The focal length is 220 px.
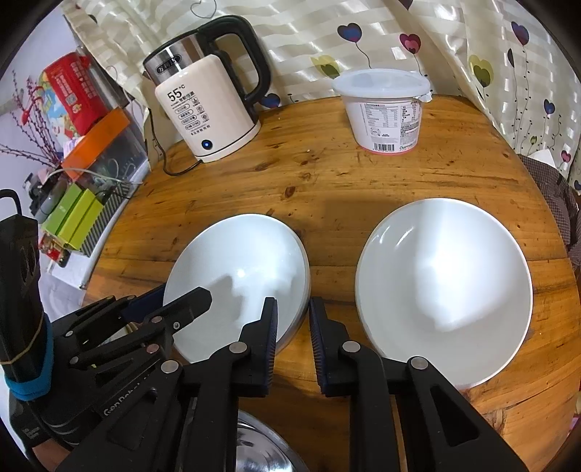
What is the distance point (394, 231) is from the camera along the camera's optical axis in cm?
12.1

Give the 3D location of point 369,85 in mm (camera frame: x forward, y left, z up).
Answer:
(184, -86, 174)

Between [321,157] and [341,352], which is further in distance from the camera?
[321,157]

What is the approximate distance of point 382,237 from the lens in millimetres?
120

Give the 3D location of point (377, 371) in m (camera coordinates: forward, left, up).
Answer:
(0.063, -0.029, -0.042)

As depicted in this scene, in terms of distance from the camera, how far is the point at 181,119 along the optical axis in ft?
0.970

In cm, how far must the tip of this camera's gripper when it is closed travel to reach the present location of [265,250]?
5.4

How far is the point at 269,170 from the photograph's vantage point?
29.2 centimetres

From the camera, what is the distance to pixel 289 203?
245 mm

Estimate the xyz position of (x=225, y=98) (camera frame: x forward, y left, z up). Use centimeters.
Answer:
(29.1, 10.5, 23.8)

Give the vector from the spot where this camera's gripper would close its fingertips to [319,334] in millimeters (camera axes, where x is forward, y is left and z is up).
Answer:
(-40, -11, -1)

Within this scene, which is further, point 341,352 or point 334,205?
point 334,205

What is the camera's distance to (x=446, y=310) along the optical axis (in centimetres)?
12.2

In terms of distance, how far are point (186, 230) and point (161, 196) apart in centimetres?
15.4

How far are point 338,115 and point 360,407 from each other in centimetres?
39.5

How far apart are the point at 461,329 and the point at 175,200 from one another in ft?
1.332

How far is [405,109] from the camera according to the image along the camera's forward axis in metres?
0.178

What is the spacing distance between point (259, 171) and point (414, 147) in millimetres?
214

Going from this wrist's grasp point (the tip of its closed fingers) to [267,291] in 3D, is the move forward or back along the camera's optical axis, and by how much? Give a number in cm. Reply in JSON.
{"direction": "forward", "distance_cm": 4.1}

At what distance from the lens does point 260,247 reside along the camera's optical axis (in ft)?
0.551

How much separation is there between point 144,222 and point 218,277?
27.1 centimetres

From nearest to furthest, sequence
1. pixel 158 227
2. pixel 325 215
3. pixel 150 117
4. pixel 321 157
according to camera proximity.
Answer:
pixel 325 215 < pixel 321 157 < pixel 158 227 < pixel 150 117

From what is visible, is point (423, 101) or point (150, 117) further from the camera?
point (150, 117)

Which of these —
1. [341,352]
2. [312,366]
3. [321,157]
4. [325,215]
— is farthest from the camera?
[321,157]

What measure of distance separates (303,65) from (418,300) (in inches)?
17.55

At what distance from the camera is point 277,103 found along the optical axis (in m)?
0.417

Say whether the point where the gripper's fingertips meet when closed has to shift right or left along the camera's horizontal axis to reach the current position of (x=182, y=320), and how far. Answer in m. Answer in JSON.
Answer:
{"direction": "left", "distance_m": 0.071}
